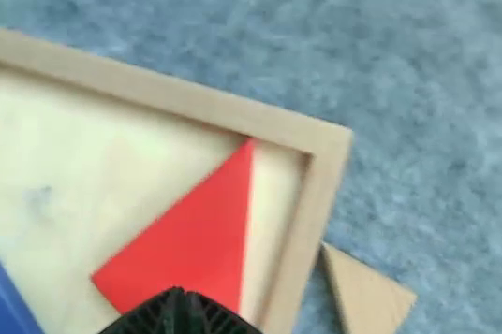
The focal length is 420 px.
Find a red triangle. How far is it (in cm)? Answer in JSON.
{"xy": [192, 243], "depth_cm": 13.1}
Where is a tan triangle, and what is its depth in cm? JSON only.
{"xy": [366, 304], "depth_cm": 13.2}
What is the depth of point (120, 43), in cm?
13.3
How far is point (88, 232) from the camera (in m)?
0.14
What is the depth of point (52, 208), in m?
0.14
